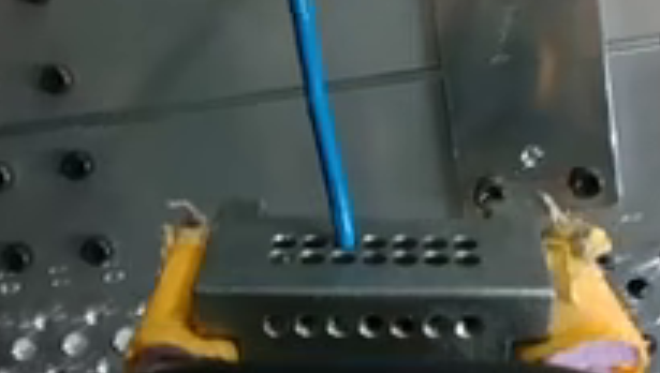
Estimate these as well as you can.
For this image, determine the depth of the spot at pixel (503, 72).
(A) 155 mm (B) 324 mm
(B) 324 mm
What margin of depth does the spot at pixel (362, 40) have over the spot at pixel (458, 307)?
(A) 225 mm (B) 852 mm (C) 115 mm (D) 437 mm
(A) 225 mm
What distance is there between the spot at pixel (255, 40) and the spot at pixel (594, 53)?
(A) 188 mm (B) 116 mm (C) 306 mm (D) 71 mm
(B) 116 mm
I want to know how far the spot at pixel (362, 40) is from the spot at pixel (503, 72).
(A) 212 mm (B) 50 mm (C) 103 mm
(B) 50 mm
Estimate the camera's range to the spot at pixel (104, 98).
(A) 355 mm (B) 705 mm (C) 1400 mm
(A) 355 mm
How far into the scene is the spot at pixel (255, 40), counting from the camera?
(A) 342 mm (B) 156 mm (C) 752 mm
(A) 342 mm
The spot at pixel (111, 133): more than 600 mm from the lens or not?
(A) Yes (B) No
(B) No
